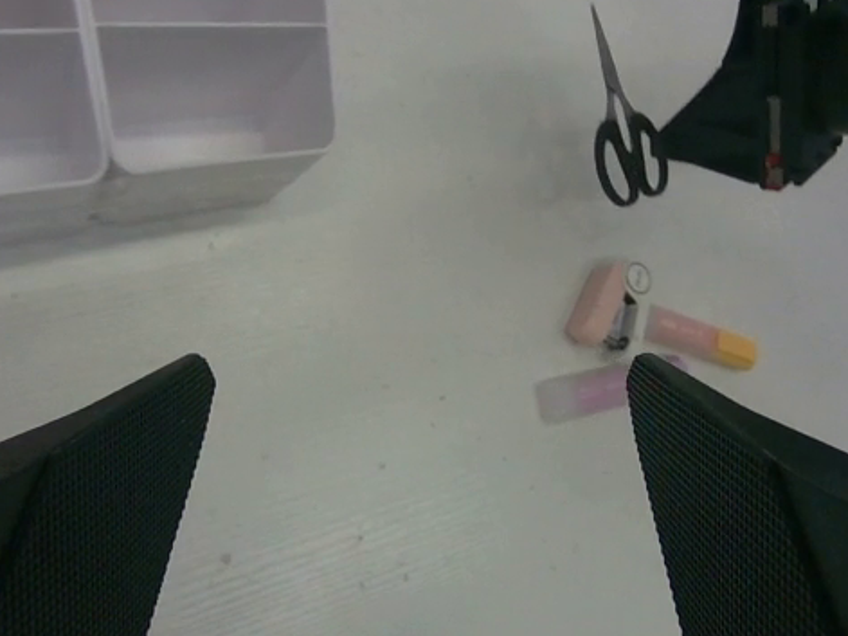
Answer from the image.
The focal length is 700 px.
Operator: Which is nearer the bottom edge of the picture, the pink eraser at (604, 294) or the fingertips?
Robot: The fingertips
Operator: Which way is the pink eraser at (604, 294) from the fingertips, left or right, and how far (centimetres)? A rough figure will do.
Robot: Right: 11 cm
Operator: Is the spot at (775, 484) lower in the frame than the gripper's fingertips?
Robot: Yes
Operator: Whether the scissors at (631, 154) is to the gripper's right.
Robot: Yes
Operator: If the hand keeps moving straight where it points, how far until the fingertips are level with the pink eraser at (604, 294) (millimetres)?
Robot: 202 mm
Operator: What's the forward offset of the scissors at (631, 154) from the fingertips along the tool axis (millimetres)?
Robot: 245 mm
